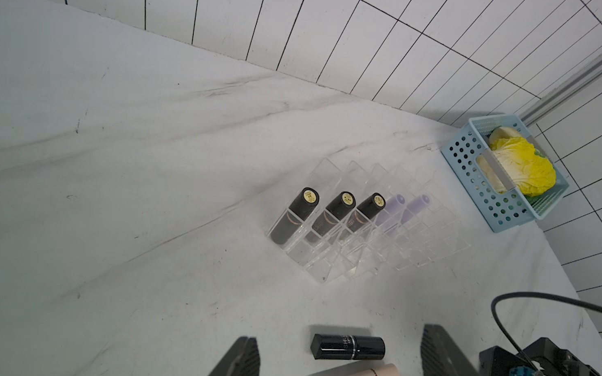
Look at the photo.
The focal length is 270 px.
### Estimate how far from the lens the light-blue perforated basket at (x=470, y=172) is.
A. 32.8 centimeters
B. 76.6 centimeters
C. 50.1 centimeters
C. 50.1 centimeters

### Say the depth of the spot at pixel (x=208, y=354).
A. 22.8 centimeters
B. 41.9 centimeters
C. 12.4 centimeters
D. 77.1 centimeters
A. 22.8 centimeters

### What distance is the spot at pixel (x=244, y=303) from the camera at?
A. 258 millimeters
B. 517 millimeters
A. 258 millimeters

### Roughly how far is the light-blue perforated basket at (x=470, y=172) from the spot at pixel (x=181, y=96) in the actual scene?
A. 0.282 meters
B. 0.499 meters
B. 0.499 meters

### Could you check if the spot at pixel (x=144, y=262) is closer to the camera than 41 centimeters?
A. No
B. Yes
B. Yes

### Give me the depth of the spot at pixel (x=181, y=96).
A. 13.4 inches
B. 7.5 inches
A. 13.4 inches

